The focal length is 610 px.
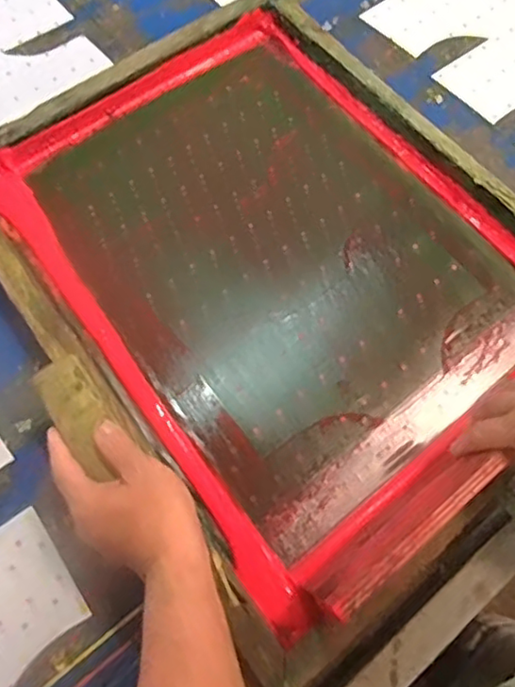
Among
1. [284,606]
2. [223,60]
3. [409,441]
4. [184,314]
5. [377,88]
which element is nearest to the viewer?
[284,606]

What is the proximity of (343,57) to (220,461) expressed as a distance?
1.770ft

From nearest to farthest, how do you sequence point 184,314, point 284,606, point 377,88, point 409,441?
1. point 284,606
2. point 409,441
3. point 184,314
4. point 377,88

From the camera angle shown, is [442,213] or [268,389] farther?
[442,213]

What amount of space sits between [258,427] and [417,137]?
1.311ft

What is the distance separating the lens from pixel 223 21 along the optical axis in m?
0.809

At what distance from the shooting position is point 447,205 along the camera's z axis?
2.372 feet

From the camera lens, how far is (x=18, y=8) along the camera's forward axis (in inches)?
35.16

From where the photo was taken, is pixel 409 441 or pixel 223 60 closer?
pixel 409 441

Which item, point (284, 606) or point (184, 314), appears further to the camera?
point (184, 314)

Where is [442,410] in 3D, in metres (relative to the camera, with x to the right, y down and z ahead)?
(0.188, 0.067, 0.622)

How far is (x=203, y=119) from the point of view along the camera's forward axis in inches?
31.19

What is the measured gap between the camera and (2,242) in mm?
665

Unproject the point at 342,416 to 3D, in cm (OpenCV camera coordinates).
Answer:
(8.6, 7.2, 62.0)

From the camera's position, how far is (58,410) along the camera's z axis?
1.819 ft

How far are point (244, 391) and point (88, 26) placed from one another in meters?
0.606

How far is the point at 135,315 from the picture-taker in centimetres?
67.3

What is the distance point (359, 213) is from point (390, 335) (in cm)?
16.2

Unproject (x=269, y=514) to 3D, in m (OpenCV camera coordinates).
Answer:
(0.012, 0.159, 0.586)

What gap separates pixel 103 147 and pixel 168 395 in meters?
0.349

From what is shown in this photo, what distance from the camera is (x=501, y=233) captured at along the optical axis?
0.694 m

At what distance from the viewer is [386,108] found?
0.745 meters

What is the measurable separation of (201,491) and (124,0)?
2.406 ft
